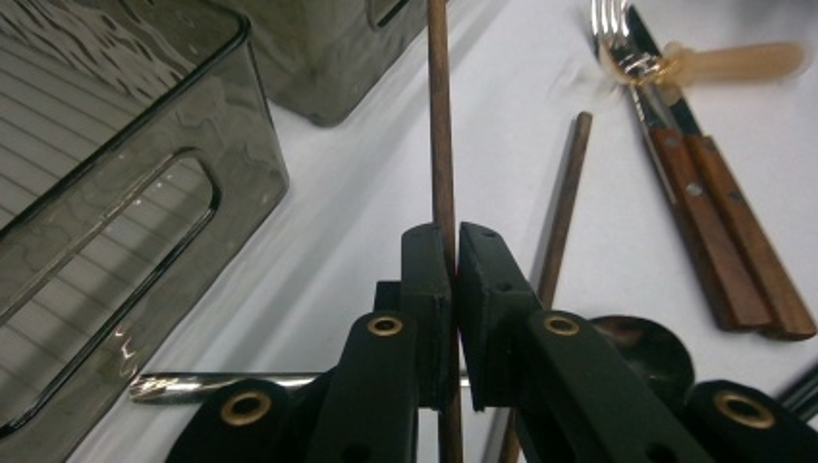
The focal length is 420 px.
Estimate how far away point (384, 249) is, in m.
0.171
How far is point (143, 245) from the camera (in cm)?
16.2
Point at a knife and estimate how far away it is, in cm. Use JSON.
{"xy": [757, 303], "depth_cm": 15.9}
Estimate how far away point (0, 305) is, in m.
0.086
